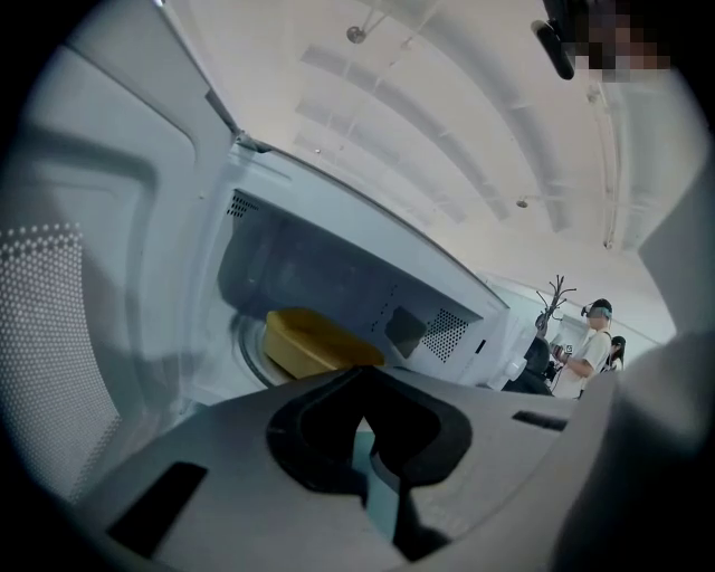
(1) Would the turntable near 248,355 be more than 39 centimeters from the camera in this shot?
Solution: no
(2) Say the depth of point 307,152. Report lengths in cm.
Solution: 380.3 centimeters
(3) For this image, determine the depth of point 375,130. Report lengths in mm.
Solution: 2645 millimeters
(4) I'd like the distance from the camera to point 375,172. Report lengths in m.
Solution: 3.918 meters
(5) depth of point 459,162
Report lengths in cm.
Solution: 259.1 centimeters
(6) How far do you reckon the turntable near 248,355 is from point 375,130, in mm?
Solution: 4053 millimeters
